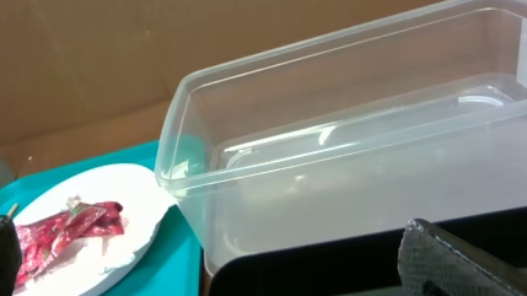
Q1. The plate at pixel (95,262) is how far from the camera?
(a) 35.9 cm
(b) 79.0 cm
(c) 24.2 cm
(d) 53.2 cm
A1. a

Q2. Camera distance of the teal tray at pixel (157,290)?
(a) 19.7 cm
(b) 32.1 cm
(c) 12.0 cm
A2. b

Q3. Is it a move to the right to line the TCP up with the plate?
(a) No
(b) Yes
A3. a

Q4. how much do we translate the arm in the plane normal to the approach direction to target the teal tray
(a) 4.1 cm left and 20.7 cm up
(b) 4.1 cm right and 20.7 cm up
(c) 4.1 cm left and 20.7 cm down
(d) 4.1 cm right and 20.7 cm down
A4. c

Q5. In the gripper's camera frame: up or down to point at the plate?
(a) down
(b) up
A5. a

